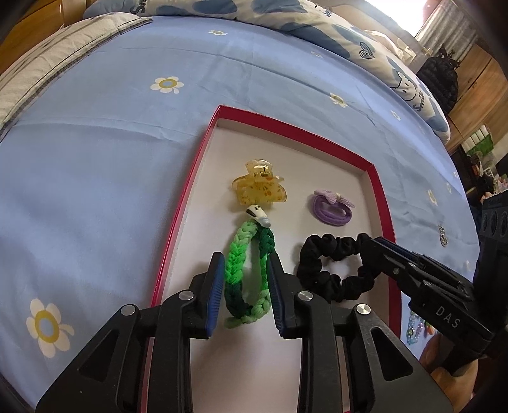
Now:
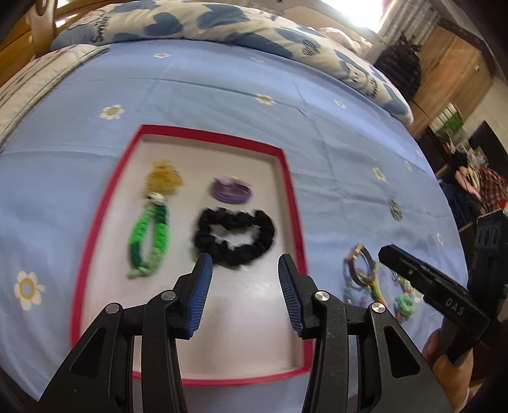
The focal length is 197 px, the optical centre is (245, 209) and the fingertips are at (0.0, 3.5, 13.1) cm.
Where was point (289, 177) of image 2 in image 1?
[384, 197]
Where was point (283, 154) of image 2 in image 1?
[375, 170]
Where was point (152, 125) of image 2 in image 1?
[232, 107]
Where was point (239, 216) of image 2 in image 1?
[347, 243]
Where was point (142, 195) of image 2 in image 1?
[228, 206]
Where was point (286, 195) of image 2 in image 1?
[380, 218]
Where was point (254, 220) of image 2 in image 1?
[358, 247]
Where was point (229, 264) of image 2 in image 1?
[336, 301]
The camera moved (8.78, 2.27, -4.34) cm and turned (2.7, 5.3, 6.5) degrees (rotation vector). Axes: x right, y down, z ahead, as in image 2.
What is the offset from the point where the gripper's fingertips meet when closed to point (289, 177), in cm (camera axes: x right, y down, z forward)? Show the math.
Same point in image 1: (384, 197)
Lens distortion: too large to triangulate
Depth by eye ≈ 25.2 cm
Right of the camera ≈ 5.8 cm
Down from the camera ≈ -4.2 cm
From the fingertips = (right, down, depth) - fingertips = (5.8, -4.2, 25.2) - (0.0, 3.5, 13.1) = (5.8, -7.7, 12.1) cm
Is that point where the fingertips would close? no
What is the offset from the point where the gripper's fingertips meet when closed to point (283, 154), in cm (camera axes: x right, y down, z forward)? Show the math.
Same point in image 1: (375, 170)
Lens distortion: too large to triangulate
Depth by eye ≈ 27.5 cm
Right of the camera ≈ 5.6 cm
Down from the camera ≈ -8.0 cm
From the fingertips = (right, down, depth) - fingertips = (5.6, -8.0, 27.5) - (0.0, 3.5, 13.1) = (5.6, -11.5, 14.4) cm
Is that point where the fingertips would close? no
